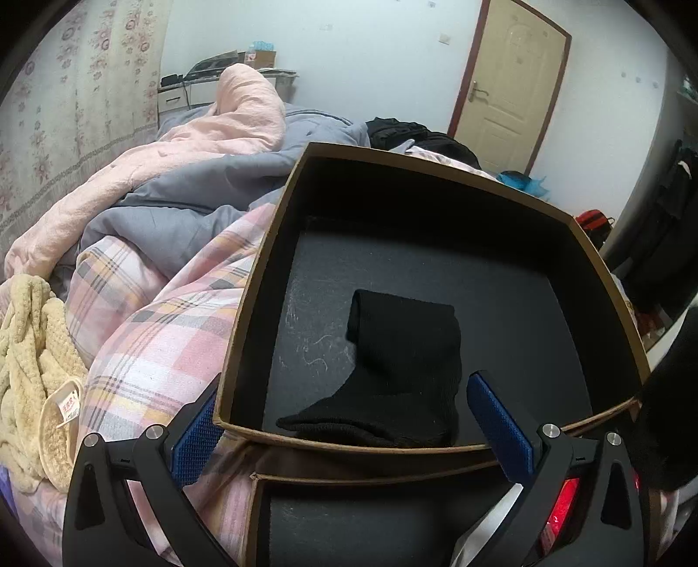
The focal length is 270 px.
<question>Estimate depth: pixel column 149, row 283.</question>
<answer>I'd say 204 millimetres.</answer>
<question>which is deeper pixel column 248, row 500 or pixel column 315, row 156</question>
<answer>Pixel column 315, row 156 is the farther one.</answer>
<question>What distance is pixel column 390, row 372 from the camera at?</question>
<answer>Maybe 163 millimetres.</answer>
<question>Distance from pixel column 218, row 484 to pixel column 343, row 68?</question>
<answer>It's about 2151 millimetres.</answer>
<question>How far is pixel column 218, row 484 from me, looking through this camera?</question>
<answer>Roughly 89 millimetres from the viewpoint.</answer>
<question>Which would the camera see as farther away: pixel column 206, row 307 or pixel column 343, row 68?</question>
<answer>Pixel column 343, row 68, I'd say.</answer>
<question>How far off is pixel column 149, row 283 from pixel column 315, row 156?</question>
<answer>roughly 195 millimetres</answer>
